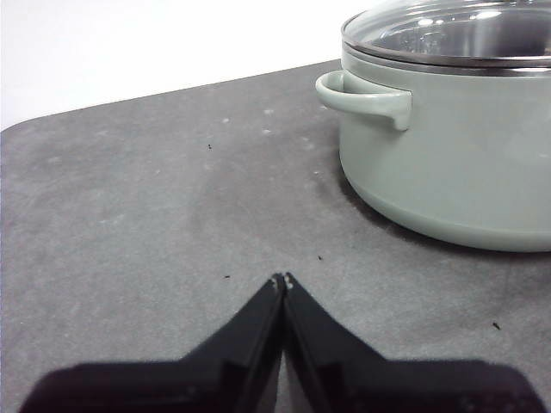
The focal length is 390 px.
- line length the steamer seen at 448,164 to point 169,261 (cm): 23
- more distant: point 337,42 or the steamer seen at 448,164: point 337,42
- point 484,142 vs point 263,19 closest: point 484,142
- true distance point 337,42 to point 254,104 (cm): 28
